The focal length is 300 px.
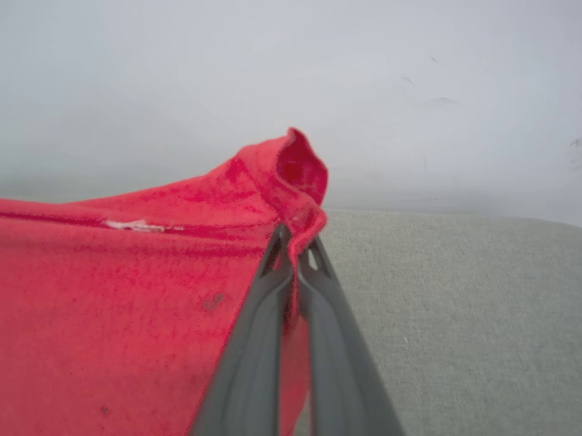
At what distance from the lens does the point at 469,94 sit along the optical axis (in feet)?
1.249

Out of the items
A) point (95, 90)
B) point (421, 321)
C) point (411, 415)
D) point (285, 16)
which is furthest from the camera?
point (95, 90)

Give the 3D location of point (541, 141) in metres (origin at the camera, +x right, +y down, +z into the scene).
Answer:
(0.367, -0.113, 0.423)

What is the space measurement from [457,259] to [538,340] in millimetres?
97

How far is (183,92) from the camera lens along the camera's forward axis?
1.300 ft

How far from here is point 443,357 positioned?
244mm

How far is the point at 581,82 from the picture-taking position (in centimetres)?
35.9

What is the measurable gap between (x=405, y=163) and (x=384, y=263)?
0.217m

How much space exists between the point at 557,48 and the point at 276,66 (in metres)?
0.336

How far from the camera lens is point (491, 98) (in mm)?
383

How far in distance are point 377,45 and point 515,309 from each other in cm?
31.7

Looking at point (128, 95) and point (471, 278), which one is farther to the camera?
point (128, 95)

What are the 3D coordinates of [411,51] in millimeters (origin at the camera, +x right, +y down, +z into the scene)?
(144, -200, 348)

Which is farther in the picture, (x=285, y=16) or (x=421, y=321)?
(x=285, y=16)

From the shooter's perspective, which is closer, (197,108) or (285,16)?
(285,16)

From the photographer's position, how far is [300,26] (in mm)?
334

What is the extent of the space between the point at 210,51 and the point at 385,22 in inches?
8.19

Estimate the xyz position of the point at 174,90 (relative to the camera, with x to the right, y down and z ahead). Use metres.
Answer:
(-0.157, -0.171, 0.394)

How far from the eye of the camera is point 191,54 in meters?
0.360

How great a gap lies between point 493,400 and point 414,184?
1.109 feet

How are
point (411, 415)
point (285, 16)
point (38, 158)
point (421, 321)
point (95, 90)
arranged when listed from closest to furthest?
point (411, 415), point (421, 321), point (285, 16), point (95, 90), point (38, 158)

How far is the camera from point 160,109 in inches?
16.33

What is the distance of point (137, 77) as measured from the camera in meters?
0.384
